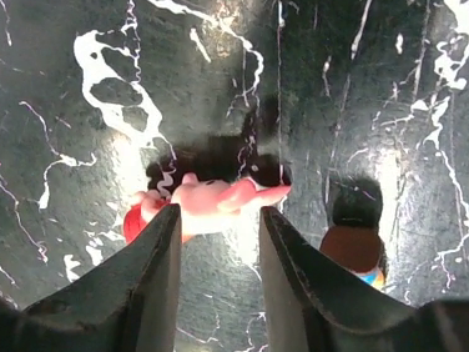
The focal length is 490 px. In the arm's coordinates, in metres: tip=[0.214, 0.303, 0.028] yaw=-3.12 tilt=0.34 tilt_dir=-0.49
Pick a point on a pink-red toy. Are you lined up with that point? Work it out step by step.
Pink-red toy: at (202, 196)
Where the gripper would land: (223, 206)
Offset right in the image ~ -0.007 m
Offset up in the image ~ 0.000 m
Image right, in the arm's axes = (cos(yaw), sin(yaw)) = (cos(-3.12), sin(-3.12)) = (-1.000, -0.022)
Image up, in the arm's axes = (-sin(yaw), cos(yaw)) = (0.022, -1.000)
Move = offset right * image right + offset up * image up = -0.007 * (-1.000, -0.022) + 0.000 * (0.022, -1.000) = (0.007, 0.000) m
Goal = tip + move = (0.214, 0.303) + (0.007, 0.000) = (0.221, 0.303) m
Length of the move = sqrt(0.007**2 + 0.000**2) = 0.007 m
Lined up (within 0.02 m)? 0.007 < 0.02, so yes
